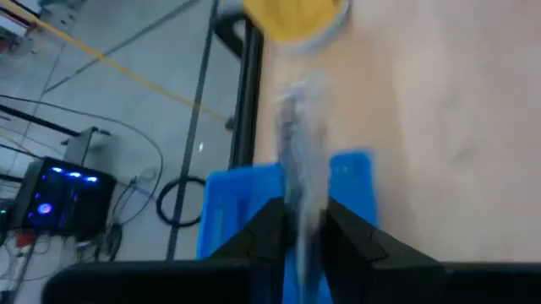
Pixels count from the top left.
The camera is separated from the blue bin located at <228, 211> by 0.26 m.
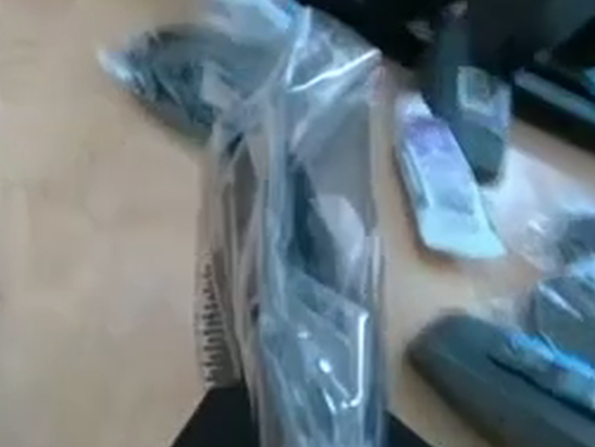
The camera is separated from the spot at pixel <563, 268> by 0.35 m.
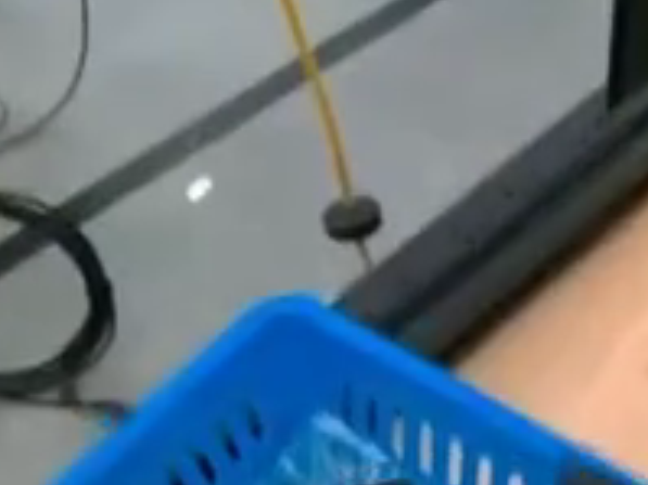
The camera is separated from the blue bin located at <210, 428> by 0.20 m.
